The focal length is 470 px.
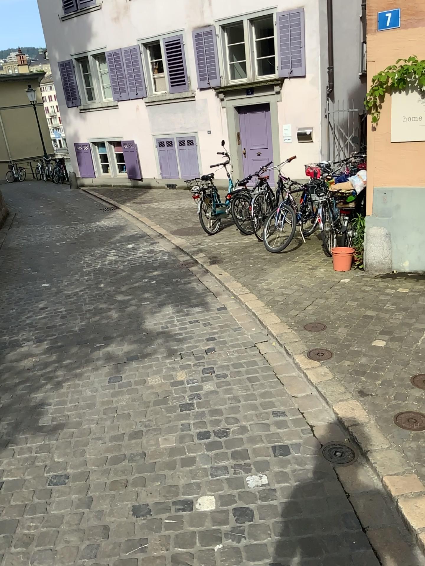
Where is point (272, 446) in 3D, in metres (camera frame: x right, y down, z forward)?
(0.32, 0.90, 2.50)

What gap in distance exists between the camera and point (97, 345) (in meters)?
3.98

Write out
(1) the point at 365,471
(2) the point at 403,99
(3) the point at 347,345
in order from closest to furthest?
(1) the point at 365,471 < (3) the point at 347,345 < (2) the point at 403,99

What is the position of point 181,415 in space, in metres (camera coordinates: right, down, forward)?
(-0.18, 0.84, 2.85)

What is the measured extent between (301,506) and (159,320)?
2567mm

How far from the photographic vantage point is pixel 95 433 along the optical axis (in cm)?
274

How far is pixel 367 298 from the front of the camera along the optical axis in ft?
14.1

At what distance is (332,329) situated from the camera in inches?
148

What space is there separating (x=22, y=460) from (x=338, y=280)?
3393mm

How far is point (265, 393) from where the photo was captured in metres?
3.03

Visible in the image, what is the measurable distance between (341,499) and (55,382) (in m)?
2.14

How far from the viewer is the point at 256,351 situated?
3.62 m

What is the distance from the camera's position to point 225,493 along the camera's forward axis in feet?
7.19

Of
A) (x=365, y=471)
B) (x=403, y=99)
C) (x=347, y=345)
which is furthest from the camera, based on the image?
(x=403, y=99)

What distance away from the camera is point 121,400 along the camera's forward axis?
308 centimetres

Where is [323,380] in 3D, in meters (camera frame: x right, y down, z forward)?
(0.72, 0.67, 3.06)

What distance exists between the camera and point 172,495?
2.20 metres

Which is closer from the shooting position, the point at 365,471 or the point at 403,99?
the point at 365,471

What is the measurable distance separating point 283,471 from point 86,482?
97cm

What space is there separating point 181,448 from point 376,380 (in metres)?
1.28

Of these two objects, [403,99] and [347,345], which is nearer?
[347,345]

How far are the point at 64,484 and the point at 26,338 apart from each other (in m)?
2.18
